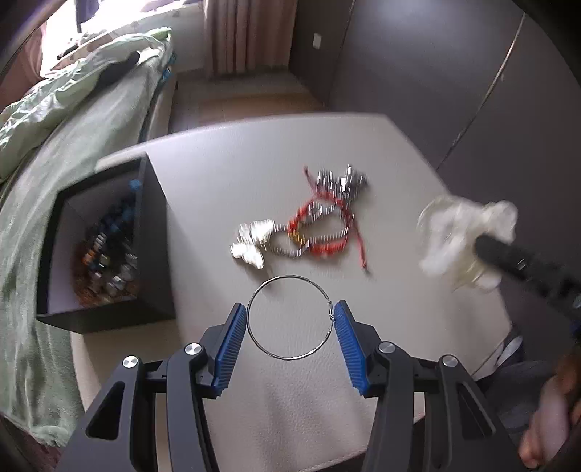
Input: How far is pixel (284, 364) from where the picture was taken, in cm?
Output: approx. 13.8 cm
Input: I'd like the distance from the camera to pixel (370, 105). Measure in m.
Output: approx. 0.741 m
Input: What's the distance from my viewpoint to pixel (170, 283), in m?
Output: approx. 0.153 m
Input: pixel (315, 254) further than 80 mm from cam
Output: yes
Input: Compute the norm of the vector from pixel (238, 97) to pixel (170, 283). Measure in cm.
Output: approx. 130.1 cm
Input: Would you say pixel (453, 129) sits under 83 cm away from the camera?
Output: yes
